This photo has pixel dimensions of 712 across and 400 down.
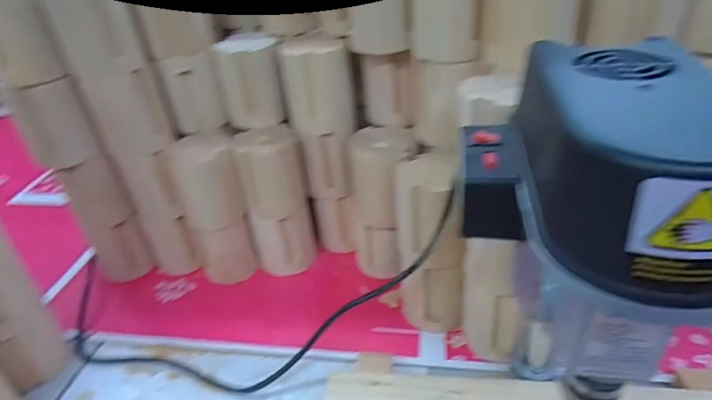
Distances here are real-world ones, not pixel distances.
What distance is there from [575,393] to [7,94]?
2.066 ft

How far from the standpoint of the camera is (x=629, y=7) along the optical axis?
386 mm

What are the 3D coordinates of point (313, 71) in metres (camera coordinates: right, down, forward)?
(-0.049, -0.148, 0.538)

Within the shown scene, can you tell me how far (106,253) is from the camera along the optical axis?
2.173 feet

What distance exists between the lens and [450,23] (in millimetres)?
432

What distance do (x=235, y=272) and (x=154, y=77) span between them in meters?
0.276

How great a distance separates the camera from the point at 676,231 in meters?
0.173

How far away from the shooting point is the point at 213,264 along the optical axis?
0.657 m

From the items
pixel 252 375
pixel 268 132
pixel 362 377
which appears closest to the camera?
pixel 362 377

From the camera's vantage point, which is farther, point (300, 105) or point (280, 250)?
point (280, 250)

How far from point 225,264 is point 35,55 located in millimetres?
333

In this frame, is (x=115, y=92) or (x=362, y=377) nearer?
(x=362, y=377)

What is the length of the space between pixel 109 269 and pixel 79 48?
1.026ft

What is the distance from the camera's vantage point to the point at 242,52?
54.2 centimetres

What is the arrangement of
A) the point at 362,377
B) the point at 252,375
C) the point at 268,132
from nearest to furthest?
the point at 362,377 < the point at 252,375 < the point at 268,132

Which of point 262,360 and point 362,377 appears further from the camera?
point 262,360

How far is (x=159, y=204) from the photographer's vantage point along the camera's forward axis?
2.021ft

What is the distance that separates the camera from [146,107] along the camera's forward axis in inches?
22.13

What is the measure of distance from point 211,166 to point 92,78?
6.32 inches

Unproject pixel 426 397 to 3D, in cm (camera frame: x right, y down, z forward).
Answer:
(6.7, 18.9, 44.9)

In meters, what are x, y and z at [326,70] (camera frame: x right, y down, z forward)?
(-0.034, -0.150, 0.544)

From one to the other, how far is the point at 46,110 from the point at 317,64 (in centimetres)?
31.5

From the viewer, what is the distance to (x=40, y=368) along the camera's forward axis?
524 mm
